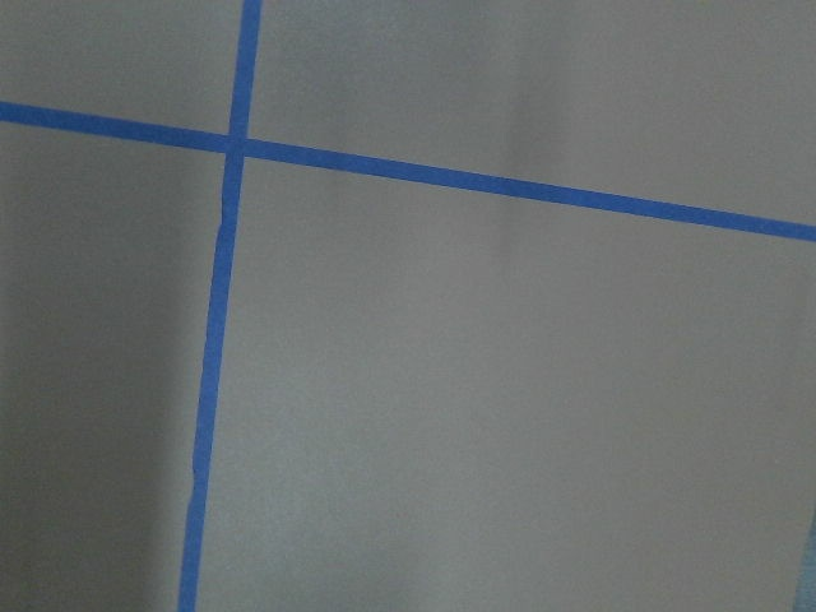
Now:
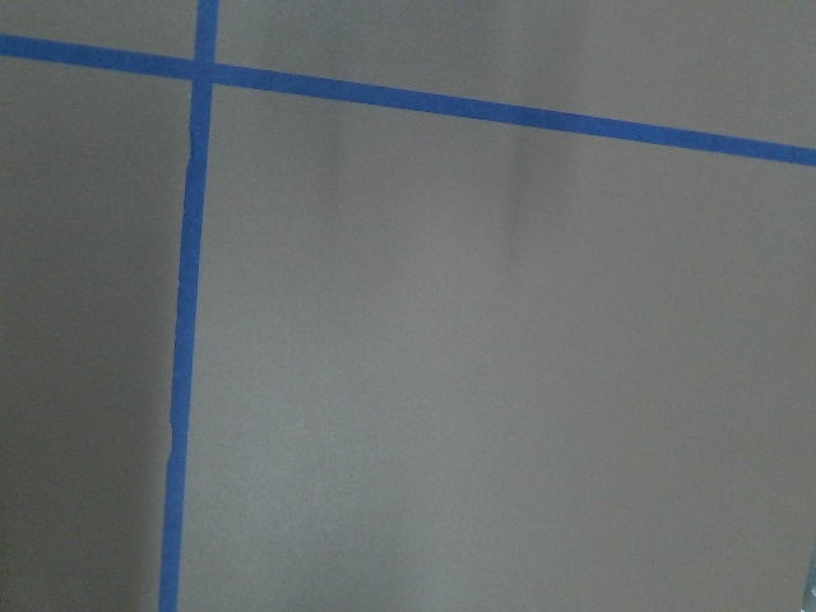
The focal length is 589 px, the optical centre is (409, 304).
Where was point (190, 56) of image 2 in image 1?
[225, 132]
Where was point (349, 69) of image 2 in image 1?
[369, 145]
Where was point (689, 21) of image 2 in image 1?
[676, 106]
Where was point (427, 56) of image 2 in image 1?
[440, 135]
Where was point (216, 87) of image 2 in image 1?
[247, 160]
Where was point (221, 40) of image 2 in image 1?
[253, 117]
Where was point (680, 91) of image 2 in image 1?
[668, 168]
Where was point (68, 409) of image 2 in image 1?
[97, 455]
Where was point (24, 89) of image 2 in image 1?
[71, 159]
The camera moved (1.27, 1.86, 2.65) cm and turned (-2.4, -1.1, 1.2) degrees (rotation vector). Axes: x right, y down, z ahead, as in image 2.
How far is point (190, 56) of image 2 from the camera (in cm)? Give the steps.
In image 1: (225, 132)
Lens distortion: small
Without the rotation = (225, 132) rotated by (2.4, 1.1, -1.2) degrees = (231, 110)
Shift in y = 110 − 56 = 54 px
Pixels from centre = 110 − 304 = -194 px
Depth = (focal length × move down − pixels from centre × move ahead) ÷ shift = (589 × 1.86 − (-194) × 2.65) ÷ 54 = (1095.54 − (-514.1)) ÷ 54 = 1609.64 ÷ 54 = 29.8 cm
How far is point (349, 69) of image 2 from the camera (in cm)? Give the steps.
In image 1: (369, 145)
Lens distortion: small
Without the rotation = (369, 145) rotated by (2.4, 1.1, -1.2) degrees = (376, 119)
Shift in y = 119 − 69 = 50 px
Pixels from centre = 119 − 304 = -185 px
Depth = (focal length × move down − pixels from centre × move ahead) ÷ shift = (589 × 1.86 − (-185) × 2.65) ÷ 50 = (1095.54 − (-490.25)) ÷ 50 = 1585.79 ÷ 50 = 31.7 cm
